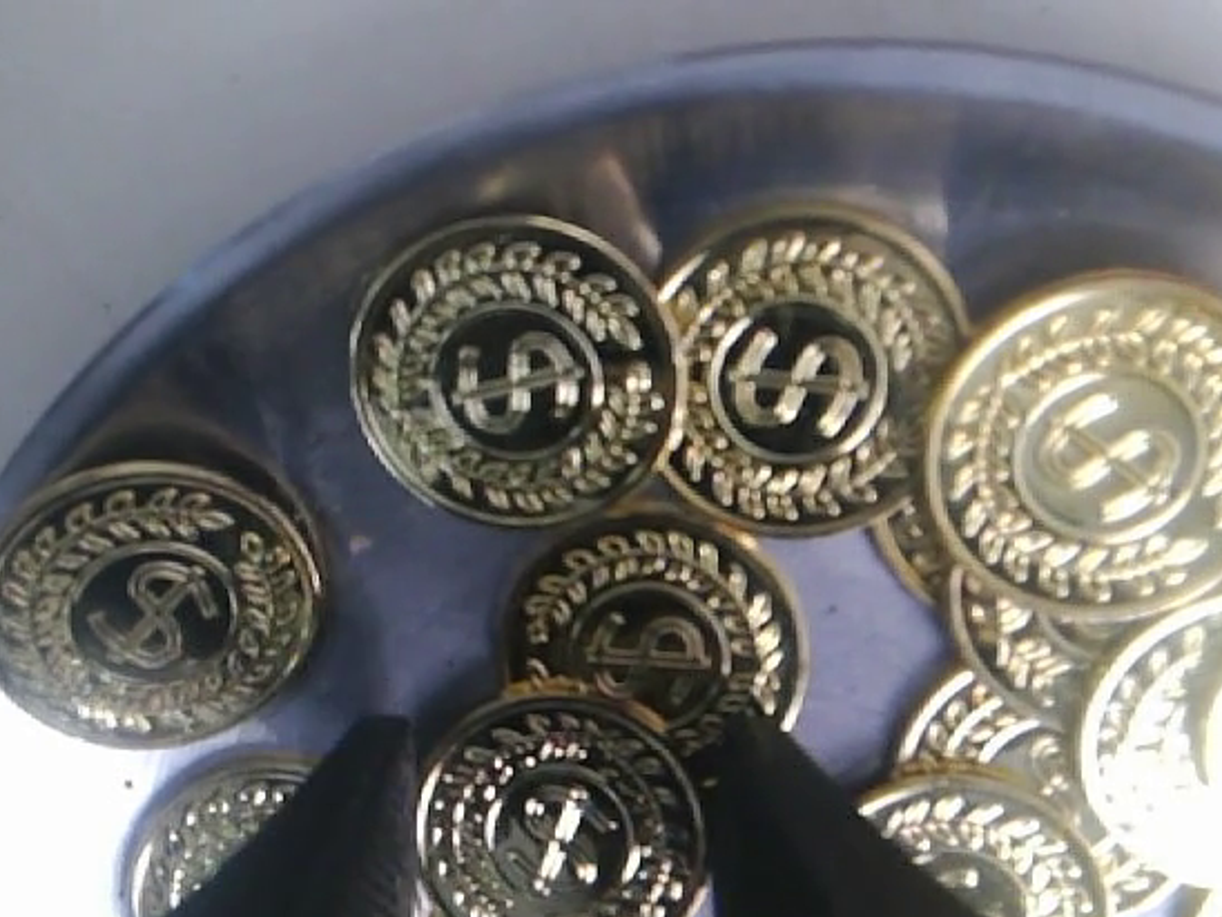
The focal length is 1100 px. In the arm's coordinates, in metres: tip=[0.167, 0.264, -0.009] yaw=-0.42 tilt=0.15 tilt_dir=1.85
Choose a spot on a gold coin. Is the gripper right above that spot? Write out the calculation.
Gold coin: pixel (563, 831)
Where the gripper would land: (572, 800)
Gap right in the image ~ 0.000 m
Gap up in the image ~ 0.000 m
Image right, in the arm's axes = (cos(yaw), sin(yaw)) = (cos(-0.42), sin(-0.42)) = (0.913, -0.408)
Image up, in the arm's axes = (-sin(yaw), cos(yaw)) = (0.408, 0.913)
Move = gap right * image right + gap up * image up = 0.000 * (0.913, -0.408) + 0.000 * (0.408, 0.913) = (0.000, 0.000) m
Goal = tip + move = (0.167, 0.264) + (0.000, 0.000) = (0.167, 0.264) m
Length of the move = sqrt(0.000**2 + 0.000**2) = 0.000 m
Lined up (within 0.02 m)? 0.000 < 0.02, so yes
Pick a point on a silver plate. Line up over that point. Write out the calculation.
Silver plate: pixel (295, 338)
Where the gripper would land: (572, 800)
Gap right in the image ~ -0.029 m
Gap up in the image ~ 0.050 m
Image right, in the arm's axes = (cos(yaw), sin(yaw)) = (cos(-0.42), sin(-0.42)) = (0.913, -0.408)
Image up, in the arm's axes = (-sin(yaw), cos(yaw)) = (0.408, 0.913)
Move = gap right * image right + gap up * image up = -0.029 * (0.913, -0.408) + 0.050 * (0.408, 0.913) = (-0.006, 0.057) m
Goal = tip + move = (0.167, 0.264) + (-0.006, 0.057) = (0.161, 0.321) m
Length of the move = sqrt((-0.006)**2 + 0.057**2) = 0.057 m
Lined up before the move (within 0.02 m)? 0.057 >= 0.02, so no
